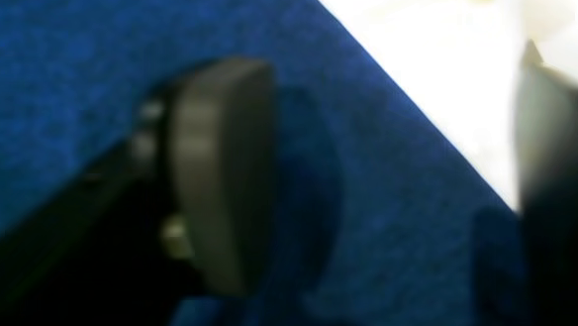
Is point (x=24, y=117) nearer than 7 inches to the camera or not?
=> yep
camera to point (x=329, y=292) distance pls
=> 4.6 inches
How far do you reckon point (x=421, y=219) is from point (x=206, y=206)?
=> 2.0 inches
